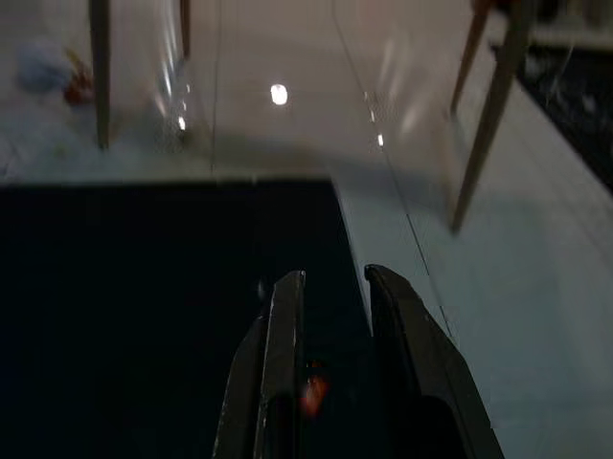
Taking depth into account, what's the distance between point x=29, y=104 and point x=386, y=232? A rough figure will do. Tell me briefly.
116 centimeters
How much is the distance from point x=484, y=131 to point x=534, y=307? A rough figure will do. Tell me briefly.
Estimated: 44 centimeters.
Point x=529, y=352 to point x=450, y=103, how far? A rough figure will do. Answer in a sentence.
I get 96 centimeters.
